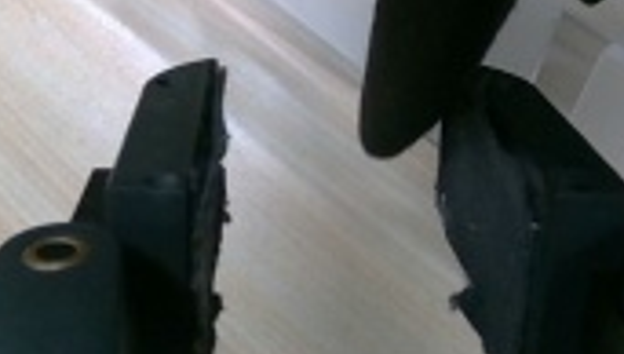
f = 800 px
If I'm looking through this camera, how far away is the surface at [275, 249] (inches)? 7.6 in or so.
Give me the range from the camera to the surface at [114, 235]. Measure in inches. The depth is 3.0 in.
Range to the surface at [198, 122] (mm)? Depth: 88 mm.
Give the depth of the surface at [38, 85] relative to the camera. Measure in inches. 8.1 in or so.
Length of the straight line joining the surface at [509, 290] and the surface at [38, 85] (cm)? It comes to 15.6 cm.
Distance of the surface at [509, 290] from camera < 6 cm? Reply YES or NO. NO
